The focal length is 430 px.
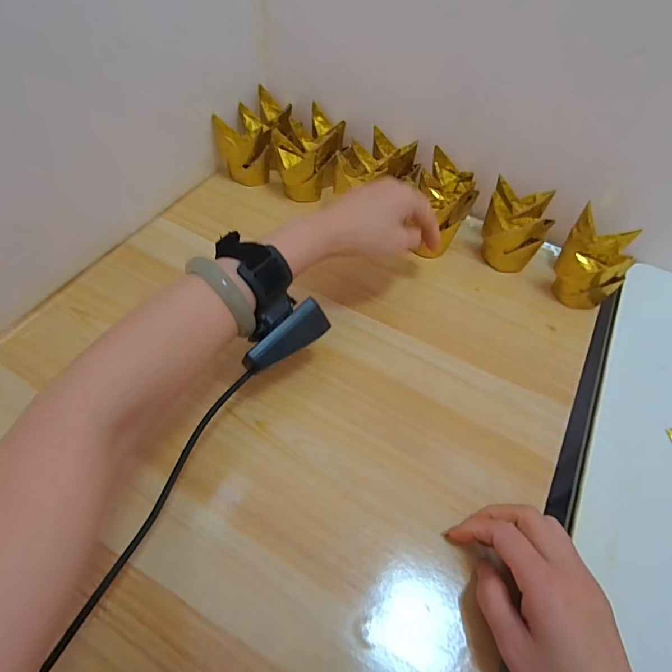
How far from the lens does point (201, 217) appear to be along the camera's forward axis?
1.596 ft

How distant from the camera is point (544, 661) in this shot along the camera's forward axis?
22.4 cm

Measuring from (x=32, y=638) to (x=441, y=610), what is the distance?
0.730 ft

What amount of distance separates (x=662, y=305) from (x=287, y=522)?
41.8 centimetres

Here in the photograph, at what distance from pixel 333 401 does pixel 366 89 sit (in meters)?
0.383

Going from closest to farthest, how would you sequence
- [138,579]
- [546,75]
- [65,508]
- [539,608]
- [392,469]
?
[65,508]
[539,608]
[138,579]
[392,469]
[546,75]

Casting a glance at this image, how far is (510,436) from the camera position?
349 millimetres

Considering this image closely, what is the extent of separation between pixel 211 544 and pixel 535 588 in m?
0.197

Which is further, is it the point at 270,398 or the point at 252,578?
the point at 270,398

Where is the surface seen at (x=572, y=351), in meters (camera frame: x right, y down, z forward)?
(0.223, 0.015, 0.408)

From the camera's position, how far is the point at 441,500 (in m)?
0.317

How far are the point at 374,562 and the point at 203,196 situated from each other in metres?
0.427

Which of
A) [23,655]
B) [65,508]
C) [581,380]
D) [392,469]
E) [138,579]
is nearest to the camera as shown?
[23,655]

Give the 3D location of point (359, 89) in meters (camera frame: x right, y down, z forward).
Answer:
(0.028, -0.293, 0.516)

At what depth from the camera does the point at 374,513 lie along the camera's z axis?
12.27 inches

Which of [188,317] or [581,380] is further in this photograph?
[581,380]

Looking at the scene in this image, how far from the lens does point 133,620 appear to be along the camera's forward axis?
0.261 metres

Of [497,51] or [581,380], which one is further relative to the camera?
[497,51]

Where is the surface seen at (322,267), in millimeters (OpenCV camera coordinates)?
(-13, -69, 441)

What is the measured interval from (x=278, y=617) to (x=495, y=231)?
38.2cm

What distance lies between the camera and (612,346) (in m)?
0.402

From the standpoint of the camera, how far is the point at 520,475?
0.329 metres

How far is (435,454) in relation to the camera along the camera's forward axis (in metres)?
0.337
